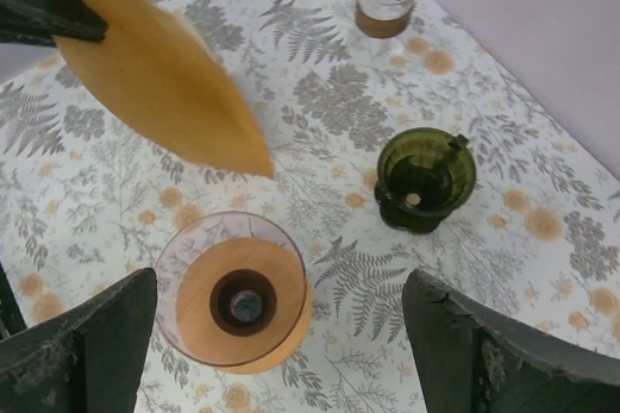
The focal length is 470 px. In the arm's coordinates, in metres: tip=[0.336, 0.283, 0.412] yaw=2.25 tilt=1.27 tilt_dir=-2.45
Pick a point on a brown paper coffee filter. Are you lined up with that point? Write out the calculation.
Brown paper coffee filter: pixel (150, 72)
Spot straight below the gripper: (297, 374)
Error right in the image: about -0.056 m
Error up in the image: about 0.099 m
Image right, in the arm's axes = (cos(yaw), sin(yaw)) = (cos(2.25), sin(2.25)) = (-0.628, 0.778)
Image up, in the arm's axes = (-sin(yaw), cos(yaw)) = (-0.778, -0.628)
Move = error right * image right + error up * image up = -0.056 * (-0.628, 0.778) + 0.099 * (-0.778, -0.628) = (-0.042, -0.106) m
Target = tip + move = (0.336, 0.283) + (-0.042, -0.106) = (0.294, 0.177) m
Length of the move = sqrt((-0.042)^2 + (-0.106)^2) = 0.114 m
Lined up (within 0.02 m)? 0.114 >= 0.02, so no
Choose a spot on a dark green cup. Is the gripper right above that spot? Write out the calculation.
Dark green cup: pixel (425, 167)
Spot straight below the gripper: (297, 374)
Error right in the image: about 0.159 m
Error up in the image: about 0.230 m
Image right, in the arm's axes = (cos(yaw), sin(yaw)) = (cos(2.25), sin(2.25)) = (-0.628, 0.778)
Image up, in the arm's axes = (-sin(yaw), cos(yaw)) = (-0.778, -0.628)
Move = error right * image right + error up * image up = 0.159 * (-0.628, 0.778) + 0.230 * (-0.778, -0.628) = (-0.279, -0.021) m
Target = tip + move = (0.336, 0.283) + (-0.279, -0.021) = (0.057, 0.262) m
Length of the move = sqrt((-0.279)^2 + (-0.021)^2) = 0.280 m
Lined up (within 0.02 m)? 0.280 >= 0.02, so no
